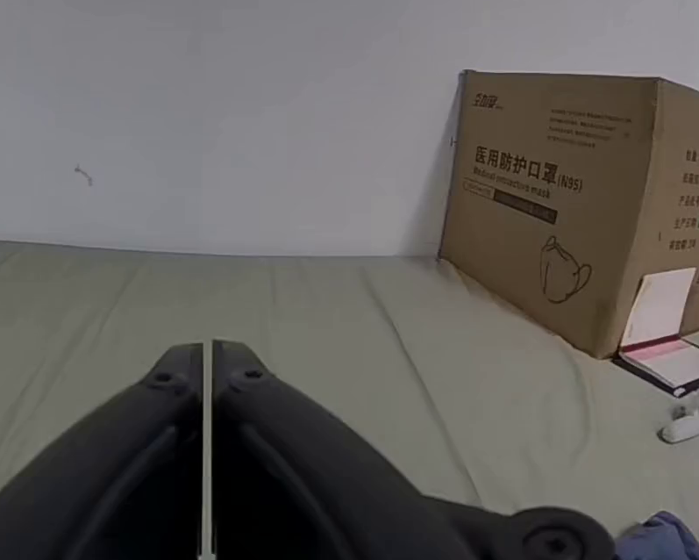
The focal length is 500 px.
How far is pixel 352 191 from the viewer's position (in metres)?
1.230

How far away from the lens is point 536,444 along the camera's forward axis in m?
0.630

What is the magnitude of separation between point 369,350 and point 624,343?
503mm

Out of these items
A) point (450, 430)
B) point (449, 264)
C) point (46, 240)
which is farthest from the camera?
point (449, 264)

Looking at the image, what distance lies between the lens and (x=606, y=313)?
2.888ft

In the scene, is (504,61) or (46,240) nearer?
(46,240)

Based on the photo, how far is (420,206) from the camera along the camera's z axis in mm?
1330

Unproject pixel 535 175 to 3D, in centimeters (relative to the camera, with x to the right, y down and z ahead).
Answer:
(40.9, -20.1, 104.1)

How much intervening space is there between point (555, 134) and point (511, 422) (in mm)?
595

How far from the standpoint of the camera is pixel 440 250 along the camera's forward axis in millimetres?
1391

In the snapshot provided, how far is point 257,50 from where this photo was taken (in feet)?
3.299

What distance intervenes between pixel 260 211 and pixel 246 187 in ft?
0.225

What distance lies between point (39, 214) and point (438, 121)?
39.67 inches

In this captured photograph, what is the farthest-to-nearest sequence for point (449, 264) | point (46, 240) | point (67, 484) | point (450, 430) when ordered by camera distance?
point (449, 264)
point (46, 240)
point (450, 430)
point (67, 484)

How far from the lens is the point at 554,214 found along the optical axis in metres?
1.000

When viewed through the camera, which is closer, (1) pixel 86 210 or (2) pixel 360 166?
(1) pixel 86 210

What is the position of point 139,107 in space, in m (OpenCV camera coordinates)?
(-0.442, -0.361, 0.949)

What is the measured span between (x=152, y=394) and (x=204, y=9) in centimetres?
106.0

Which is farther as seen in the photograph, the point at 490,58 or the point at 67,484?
the point at 490,58

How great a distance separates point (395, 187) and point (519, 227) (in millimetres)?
343

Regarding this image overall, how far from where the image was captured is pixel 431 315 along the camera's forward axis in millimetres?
985

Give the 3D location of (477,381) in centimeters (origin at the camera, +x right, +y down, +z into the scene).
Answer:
(20.0, 16.0, 77.2)

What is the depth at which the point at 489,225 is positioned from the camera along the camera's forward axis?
119.9cm
